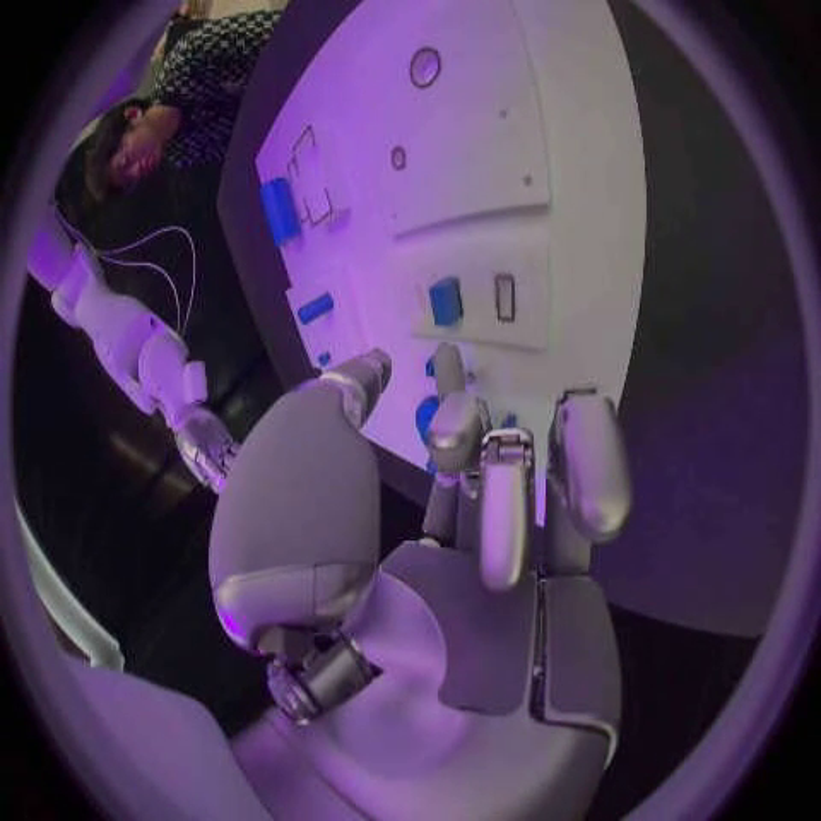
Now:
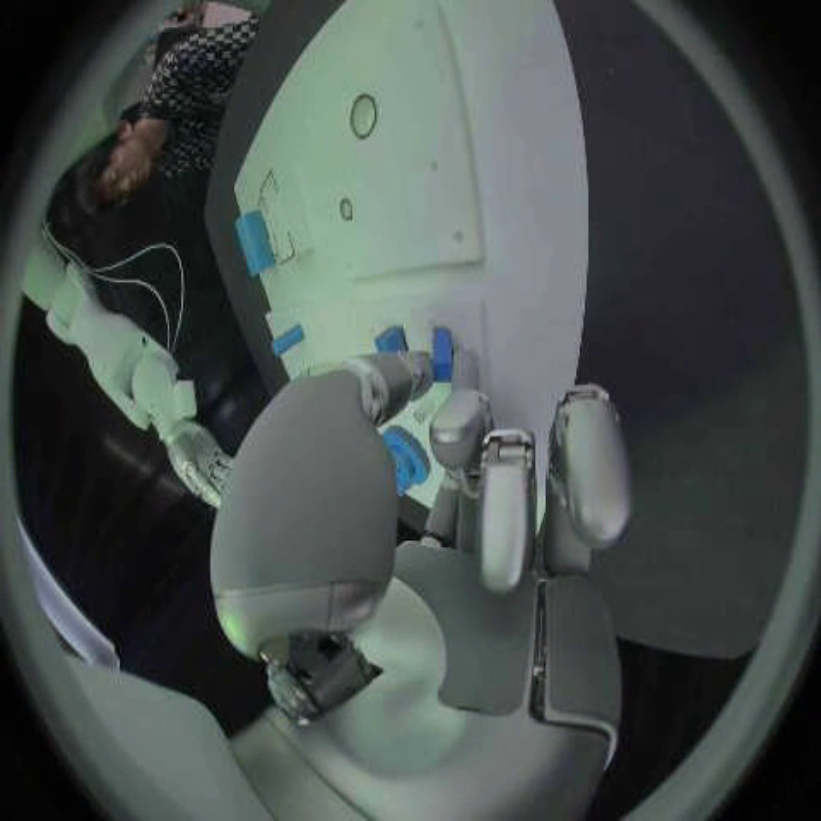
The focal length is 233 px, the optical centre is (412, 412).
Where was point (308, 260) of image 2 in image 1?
[344, 220]
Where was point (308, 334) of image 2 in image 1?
[338, 301]
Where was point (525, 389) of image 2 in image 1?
[587, 339]
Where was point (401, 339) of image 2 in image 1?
[454, 291]
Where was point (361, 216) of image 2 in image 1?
[415, 165]
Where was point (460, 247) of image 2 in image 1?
[529, 190]
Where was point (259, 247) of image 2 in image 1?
[285, 214]
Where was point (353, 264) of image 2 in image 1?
[402, 214]
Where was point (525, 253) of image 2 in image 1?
[590, 202]
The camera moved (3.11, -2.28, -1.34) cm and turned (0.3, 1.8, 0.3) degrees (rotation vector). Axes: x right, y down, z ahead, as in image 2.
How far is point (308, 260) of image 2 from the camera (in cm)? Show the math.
In image 1: (344, 220)
Lens distortion: too large to triangulate
Depth by eye ≈ 19.0 cm
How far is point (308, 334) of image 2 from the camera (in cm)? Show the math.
In image 1: (338, 301)
Lens distortion: too large to triangulate
Depth by eye ≈ 24.3 cm
